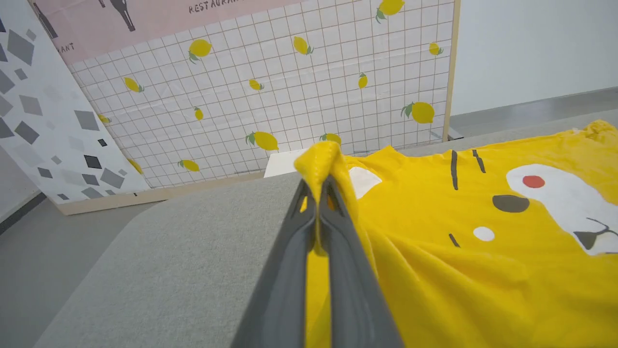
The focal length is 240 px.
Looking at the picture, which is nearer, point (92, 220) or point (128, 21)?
point (128, 21)

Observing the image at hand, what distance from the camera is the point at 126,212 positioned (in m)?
1.103

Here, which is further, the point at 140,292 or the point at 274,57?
the point at 274,57

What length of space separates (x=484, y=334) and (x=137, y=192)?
1290mm

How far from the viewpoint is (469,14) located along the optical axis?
0.829 m

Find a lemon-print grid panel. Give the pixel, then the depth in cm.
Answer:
(289, 97), 82.6 cm

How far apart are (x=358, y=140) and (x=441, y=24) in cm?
44.7

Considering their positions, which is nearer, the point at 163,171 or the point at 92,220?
the point at 163,171

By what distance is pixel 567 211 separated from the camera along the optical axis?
22.8 cm

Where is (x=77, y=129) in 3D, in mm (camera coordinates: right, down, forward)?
(-897, -139, 885)

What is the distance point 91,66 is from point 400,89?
3.435 ft

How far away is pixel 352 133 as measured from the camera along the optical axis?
902 millimetres

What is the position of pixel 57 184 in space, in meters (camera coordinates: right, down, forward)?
(-1.178, 0.095, 1.056)

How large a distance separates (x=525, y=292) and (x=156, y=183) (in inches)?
47.96

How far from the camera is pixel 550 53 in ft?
2.951

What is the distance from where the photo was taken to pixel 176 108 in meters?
0.848

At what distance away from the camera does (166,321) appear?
0.231 metres

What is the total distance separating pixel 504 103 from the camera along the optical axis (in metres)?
1.017
